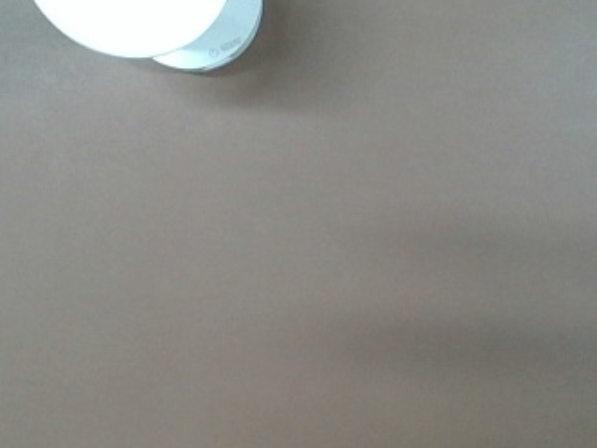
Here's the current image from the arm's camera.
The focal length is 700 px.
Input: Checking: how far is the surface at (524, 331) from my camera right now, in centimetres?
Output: 64.3 centimetres or so.
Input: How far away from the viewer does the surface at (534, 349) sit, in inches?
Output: It's about 25.4 inches away.
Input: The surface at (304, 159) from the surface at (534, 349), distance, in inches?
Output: Around 10.9 inches, point to point.
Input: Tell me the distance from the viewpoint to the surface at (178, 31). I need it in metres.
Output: 0.387 metres or so.
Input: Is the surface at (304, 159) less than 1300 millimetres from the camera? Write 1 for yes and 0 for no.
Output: 1
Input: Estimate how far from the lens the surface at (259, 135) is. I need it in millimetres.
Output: Its depth is about 610 millimetres.
